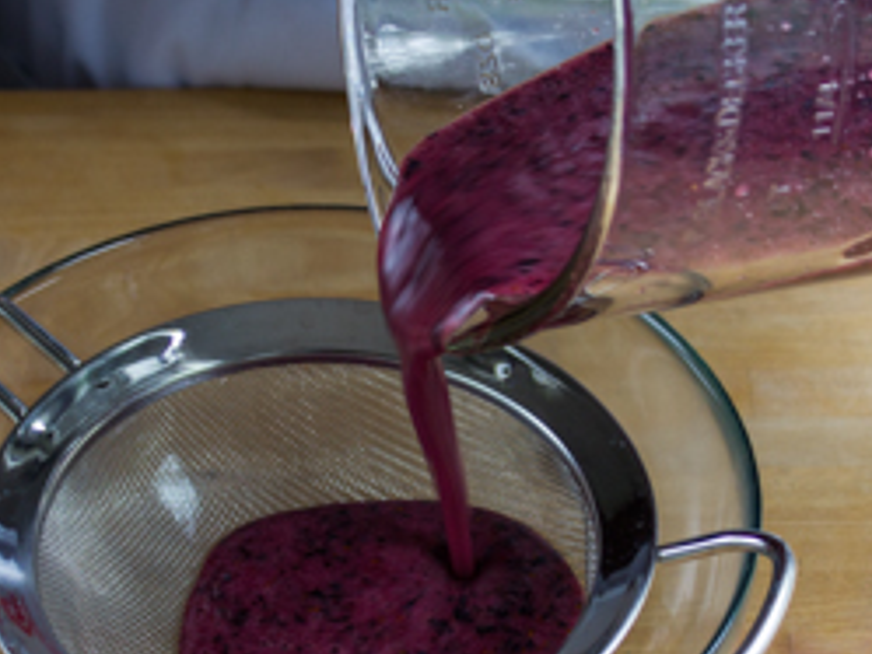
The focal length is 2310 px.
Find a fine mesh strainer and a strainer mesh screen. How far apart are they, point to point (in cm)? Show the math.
Fine mesh strainer: pixel (243, 459), depth ≈ 73.8 cm
Strainer mesh screen: pixel (253, 477), depth ≈ 73.8 cm
Offset across the image ≈ 0.7 cm
Depth offset = 73.8 − 73.8 = 0.0 cm
Straight-line distance = √(offset across the image² + depth offset²) = √(0.7² + 0.0²) = 0.7 cm
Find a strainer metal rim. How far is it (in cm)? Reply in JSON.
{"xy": [267, 347], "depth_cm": 72.3}
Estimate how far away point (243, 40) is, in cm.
88.3
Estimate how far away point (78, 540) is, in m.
0.704
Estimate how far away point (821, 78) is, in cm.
52.1
